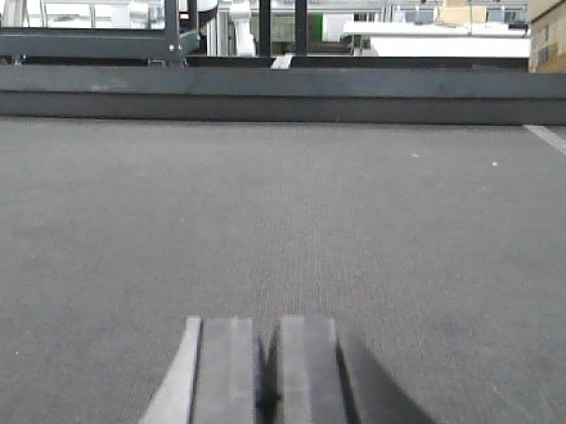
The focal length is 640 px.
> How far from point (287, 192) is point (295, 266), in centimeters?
18.3
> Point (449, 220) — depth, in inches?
24.2
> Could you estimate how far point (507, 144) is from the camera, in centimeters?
86.3
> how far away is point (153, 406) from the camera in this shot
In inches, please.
3.6
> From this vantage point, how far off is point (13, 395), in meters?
0.361
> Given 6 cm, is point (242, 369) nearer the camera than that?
No
